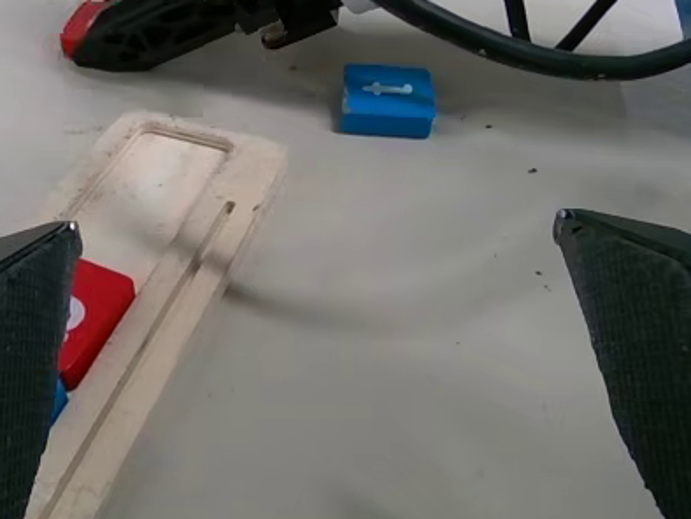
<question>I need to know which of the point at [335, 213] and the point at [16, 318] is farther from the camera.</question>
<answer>The point at [335, 213]</answer>
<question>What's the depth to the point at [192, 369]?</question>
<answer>About 16.8 centimeters</answer>
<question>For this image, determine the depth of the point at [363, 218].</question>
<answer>About 21.1 centimeters</answer>
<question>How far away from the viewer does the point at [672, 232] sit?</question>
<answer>About 8.9 centimeters</answer>
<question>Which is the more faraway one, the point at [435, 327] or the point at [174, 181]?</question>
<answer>The point at [174, 181]</answer>
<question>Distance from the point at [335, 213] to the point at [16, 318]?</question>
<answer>About 14.2 centimeters</answer>
